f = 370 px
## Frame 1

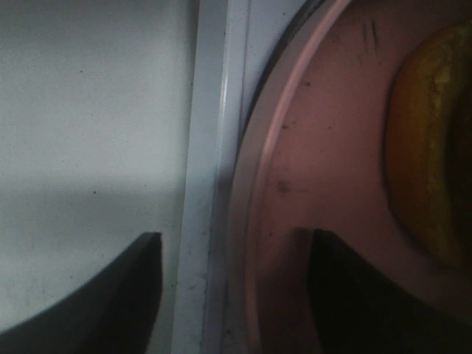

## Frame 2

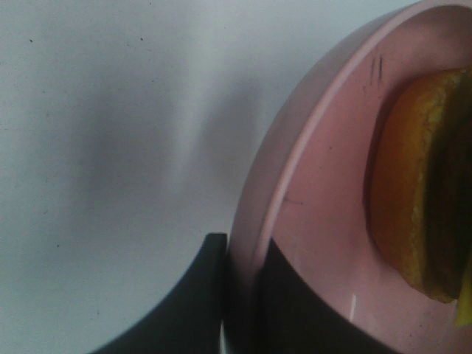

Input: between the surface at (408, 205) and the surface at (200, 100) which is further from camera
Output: Probably the surface at (200, 100).
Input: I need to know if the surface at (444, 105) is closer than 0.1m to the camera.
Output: No
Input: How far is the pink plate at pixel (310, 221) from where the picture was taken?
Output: It's about 0.140m away.
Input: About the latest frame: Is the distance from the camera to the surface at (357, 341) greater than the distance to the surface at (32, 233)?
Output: No
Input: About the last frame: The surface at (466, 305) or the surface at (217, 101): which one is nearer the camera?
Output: The surface at (466, 305) is nearer.
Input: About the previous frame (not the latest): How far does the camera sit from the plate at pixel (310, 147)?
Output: 0.135m or so.
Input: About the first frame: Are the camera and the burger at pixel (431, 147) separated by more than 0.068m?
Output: Yes
